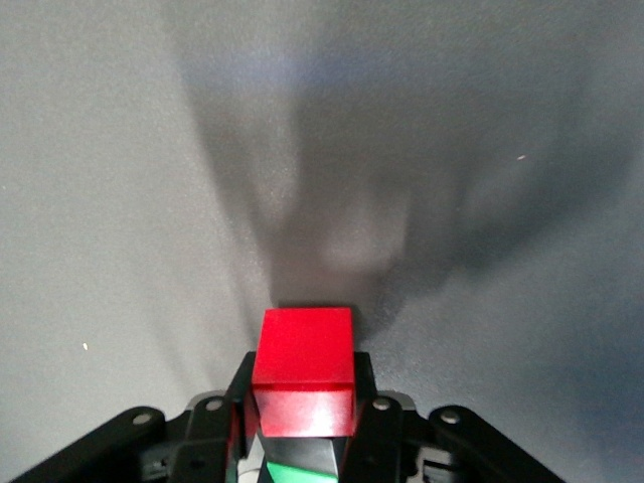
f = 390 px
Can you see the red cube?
Yep.

